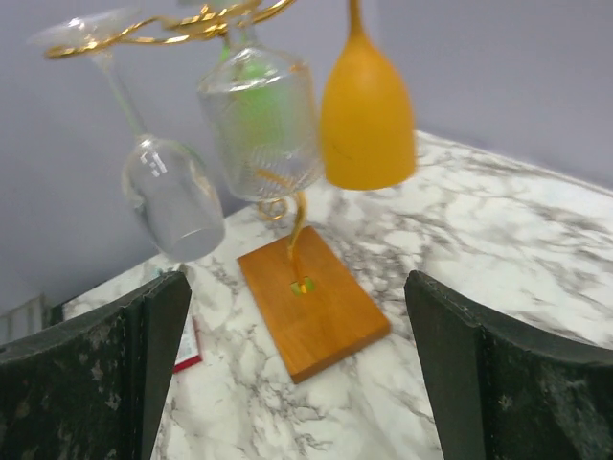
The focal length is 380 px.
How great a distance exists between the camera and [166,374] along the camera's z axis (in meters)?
0.125

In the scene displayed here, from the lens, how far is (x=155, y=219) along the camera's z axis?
0.285 metres

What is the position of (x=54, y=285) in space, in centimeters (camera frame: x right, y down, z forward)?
(-41.2, 8.4, 59.9)

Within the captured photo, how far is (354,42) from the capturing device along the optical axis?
10.88 inches

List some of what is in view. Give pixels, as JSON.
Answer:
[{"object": "plain clear wine glass", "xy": [173, 196]}, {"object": "orange wine glass", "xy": [366, 106]}, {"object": "ribbed clear wine glass", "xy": [261, 126]}]

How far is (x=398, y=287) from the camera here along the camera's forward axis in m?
0.462

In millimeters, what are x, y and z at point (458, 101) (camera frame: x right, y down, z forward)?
(264, -234, 662)

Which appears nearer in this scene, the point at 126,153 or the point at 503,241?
the point at 503,241

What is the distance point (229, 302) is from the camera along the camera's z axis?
502 millimetres

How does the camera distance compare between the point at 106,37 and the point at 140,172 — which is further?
the point at 140,172

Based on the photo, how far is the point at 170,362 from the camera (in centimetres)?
12.8

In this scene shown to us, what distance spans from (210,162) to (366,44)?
1.409 ft

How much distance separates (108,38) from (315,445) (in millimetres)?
360

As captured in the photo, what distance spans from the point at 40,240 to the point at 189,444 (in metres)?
0.397

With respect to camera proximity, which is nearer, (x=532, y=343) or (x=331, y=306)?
(x=532, y=343)

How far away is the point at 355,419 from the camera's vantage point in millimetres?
352

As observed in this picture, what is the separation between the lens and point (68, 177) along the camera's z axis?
0.542 meters

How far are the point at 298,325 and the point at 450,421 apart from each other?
1.086 feet
